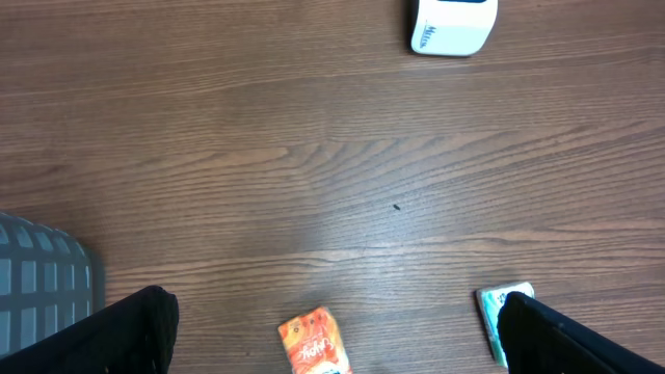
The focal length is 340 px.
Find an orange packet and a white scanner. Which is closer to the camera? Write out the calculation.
Orange packet: pixel (310, 332), depth: about 32.3 cm
White scanner: pixel (453, 24), depth: about 38.2 cm
Comparison: 32.3 < 38.2
Closer: orange packet
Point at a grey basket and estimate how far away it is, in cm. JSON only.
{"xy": [52, 271], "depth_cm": 26.1}
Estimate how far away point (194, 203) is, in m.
0.377
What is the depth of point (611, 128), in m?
0.414
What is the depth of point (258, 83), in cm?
41.5
